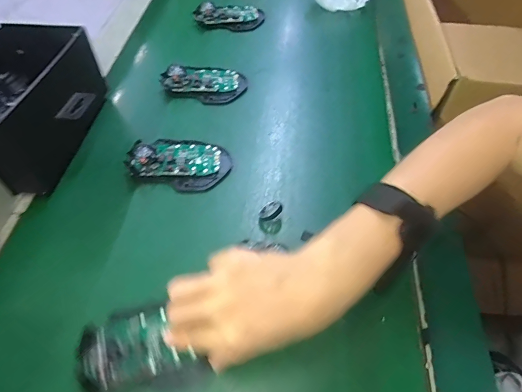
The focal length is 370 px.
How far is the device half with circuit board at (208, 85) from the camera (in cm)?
50.6
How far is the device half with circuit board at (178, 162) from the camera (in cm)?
41.8
